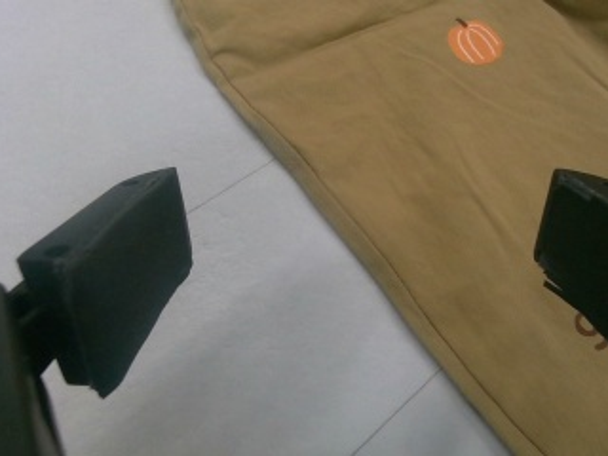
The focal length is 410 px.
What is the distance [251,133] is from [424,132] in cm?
6.8

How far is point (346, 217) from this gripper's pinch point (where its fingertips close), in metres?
0.039

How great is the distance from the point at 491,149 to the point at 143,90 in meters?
0.142

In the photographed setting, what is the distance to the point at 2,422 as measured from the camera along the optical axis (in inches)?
1.74

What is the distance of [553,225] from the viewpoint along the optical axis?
84mm

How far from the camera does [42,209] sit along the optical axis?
0.490 ft

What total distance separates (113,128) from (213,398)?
0.356 ft

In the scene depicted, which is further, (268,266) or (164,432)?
(268,266)

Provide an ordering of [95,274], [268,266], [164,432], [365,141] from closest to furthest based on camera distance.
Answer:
[95,274], [164,432], [268,266], [365,141]

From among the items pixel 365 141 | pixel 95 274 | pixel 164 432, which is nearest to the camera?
pixel 95 274

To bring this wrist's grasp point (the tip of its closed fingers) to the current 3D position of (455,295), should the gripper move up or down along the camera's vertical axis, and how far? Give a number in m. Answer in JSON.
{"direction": "down", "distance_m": 0.027}

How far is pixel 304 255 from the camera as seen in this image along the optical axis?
5.55 inches

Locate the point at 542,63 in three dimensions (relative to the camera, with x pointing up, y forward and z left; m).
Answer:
(0.074, 0.176, -0.107)

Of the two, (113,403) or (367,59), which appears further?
(367,59)

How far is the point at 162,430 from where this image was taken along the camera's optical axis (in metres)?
0.119

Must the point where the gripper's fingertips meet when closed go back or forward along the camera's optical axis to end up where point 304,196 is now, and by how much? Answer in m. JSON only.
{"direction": "forward", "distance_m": 0.044}

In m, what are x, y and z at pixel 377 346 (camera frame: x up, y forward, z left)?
(-0.037, 0.128, -0.023)

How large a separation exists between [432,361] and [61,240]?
4.12 inches

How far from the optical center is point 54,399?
0.402 ft

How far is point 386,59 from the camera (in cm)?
17.8

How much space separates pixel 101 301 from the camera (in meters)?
0.069

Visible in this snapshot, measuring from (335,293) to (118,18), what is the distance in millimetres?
159

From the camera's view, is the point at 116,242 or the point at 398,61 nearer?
the point at 116,242

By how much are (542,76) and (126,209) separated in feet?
0.589

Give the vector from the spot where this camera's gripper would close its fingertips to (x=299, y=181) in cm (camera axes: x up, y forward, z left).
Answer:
(1.3, 4.6, 1.4)

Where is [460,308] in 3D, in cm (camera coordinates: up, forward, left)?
(-2.7, 13.2, -5.2)

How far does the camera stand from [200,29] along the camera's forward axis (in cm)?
18.6
